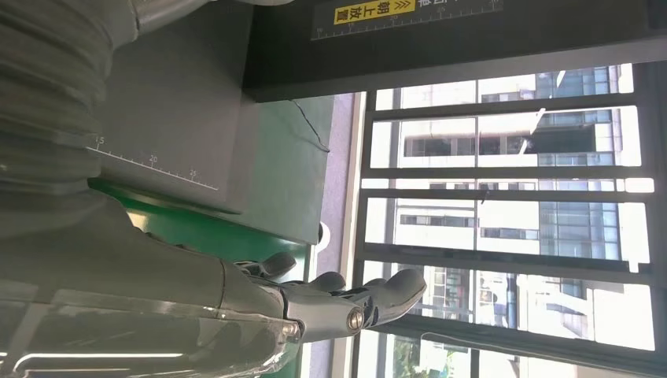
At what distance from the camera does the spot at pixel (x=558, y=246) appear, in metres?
About 1.419 metres
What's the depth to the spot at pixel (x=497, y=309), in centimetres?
About 145.3 centimetres
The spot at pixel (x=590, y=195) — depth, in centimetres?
About 141.1 centimetres
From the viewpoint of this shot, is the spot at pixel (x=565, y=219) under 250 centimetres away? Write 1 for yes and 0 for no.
1
